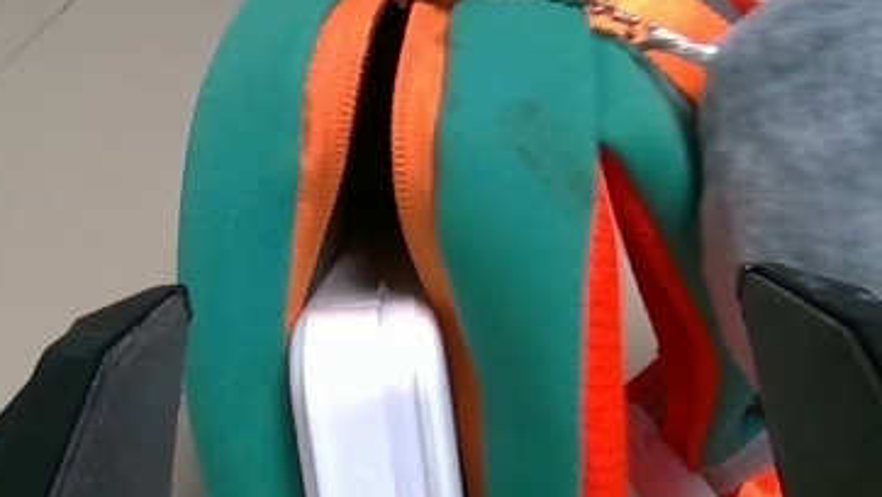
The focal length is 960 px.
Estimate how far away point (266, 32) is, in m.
0.18
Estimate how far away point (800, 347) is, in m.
0.11
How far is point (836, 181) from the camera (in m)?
0.15
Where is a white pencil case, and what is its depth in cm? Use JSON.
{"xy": [383, 461], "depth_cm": 16.6}
